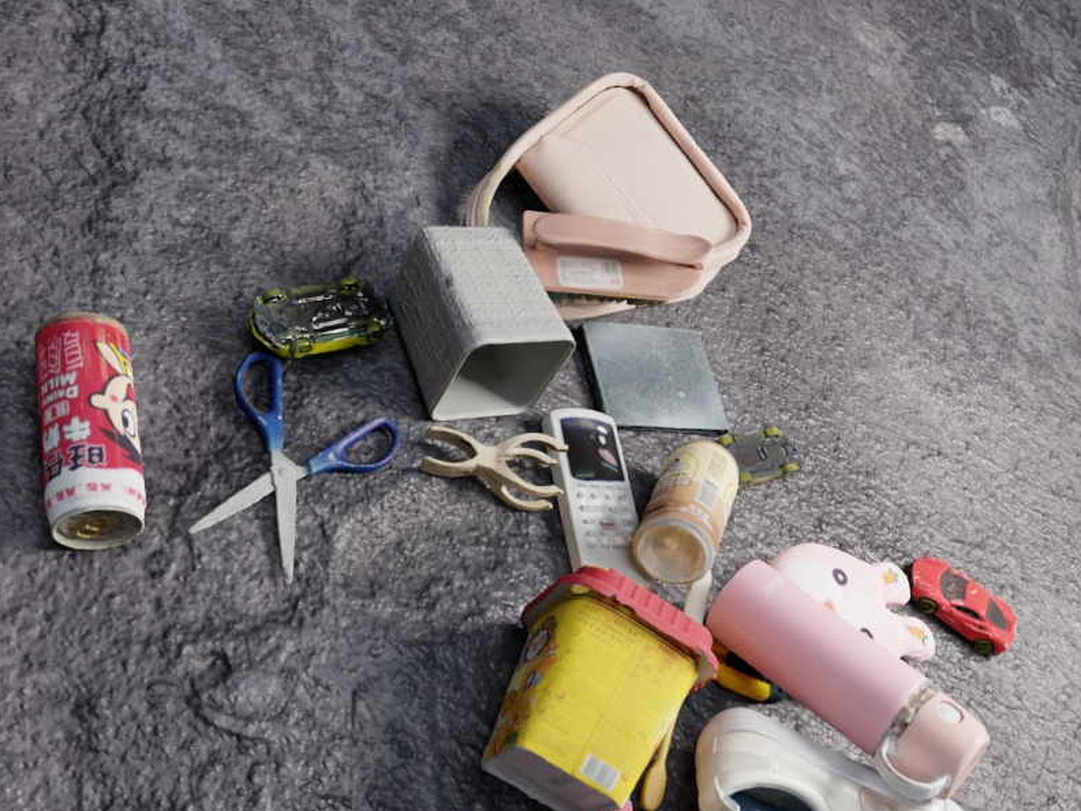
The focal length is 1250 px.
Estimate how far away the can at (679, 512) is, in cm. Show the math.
Opposite edges: (710, 441), (661, 583)
Real size ≈ 10.9 cm
Size in the image = √((710 − 661)² + (583 − 441)²) = 150 px
Distance = focal length × real size / size in the image = 1250 × 10.9 / 150 = 90.8 cm
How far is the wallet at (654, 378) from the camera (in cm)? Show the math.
Opposite edges: (581, 326), (728, 428)
Real size ≈ 14.4 cm
Size in the image = √((728 − 581)² + (428 − 326)²) = 179 px
Distance = focal length × real size / size in the image = 1250 × 14.4 / 179 = 100.6 cm
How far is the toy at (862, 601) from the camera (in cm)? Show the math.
Opposite edges: (783, 550), (934, 655)
Real size ≈ 14.1 cm
Size in the image = √((934 − 783)² + (655 − 550)²) = 184 px
Distance = focal length × real size / size in the image = 1250 × 14.1 / 184 = 95.8 cm
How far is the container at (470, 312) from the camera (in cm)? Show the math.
Opposite edges: (481, 227), (481, 417)
Real size ≈ 13.7 cm
Size in the image = 417 − 227 = 190 px
Distance = focal length × real size / size in the image = 1250 × 13.7 / 190 = 90.1 cm
